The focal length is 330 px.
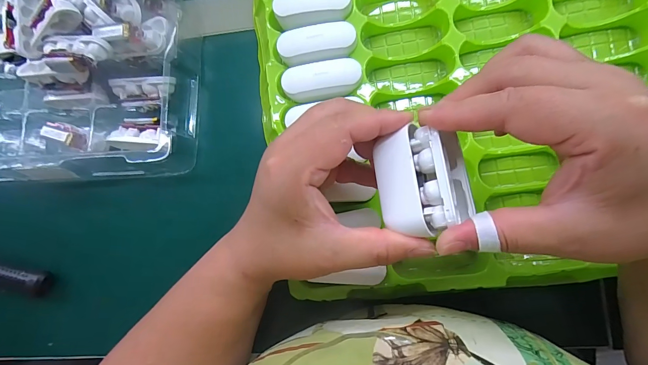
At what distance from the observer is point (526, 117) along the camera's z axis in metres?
0.147

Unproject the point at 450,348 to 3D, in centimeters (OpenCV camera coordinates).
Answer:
(7.2, 9.5, 19.0)

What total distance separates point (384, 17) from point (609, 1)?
186mm

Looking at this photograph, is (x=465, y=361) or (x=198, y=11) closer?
(x=465, y=361)

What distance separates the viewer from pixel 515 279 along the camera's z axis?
9.85 inches

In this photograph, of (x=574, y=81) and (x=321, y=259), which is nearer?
(x=574, y=81)

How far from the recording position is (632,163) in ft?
0.439

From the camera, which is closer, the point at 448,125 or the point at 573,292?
the point at 448,125

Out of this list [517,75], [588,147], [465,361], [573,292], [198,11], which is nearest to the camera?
[588,147]

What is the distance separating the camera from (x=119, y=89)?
1.026 ft

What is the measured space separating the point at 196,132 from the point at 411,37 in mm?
215

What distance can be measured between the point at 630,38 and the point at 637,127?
0.217m

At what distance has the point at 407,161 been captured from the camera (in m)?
0.187

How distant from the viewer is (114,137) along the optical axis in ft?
0.991

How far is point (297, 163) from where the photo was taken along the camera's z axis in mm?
177

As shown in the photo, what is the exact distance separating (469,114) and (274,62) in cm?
18.5

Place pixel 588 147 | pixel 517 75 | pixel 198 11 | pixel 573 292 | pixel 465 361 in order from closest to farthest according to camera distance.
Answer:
pixel 588 147 < pixel 517 75 < pixel 465 361 < pixel 573 292 < pixel 198 11

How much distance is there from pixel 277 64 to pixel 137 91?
0.135m

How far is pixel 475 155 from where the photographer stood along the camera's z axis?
0.862 ft

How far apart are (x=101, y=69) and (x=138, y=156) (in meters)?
0.099

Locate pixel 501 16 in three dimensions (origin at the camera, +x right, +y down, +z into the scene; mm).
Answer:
(155, -145, 292)

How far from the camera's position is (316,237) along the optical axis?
0.622 feet

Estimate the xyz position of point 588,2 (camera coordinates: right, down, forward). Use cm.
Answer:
(22.3, -15.2, 28.2)
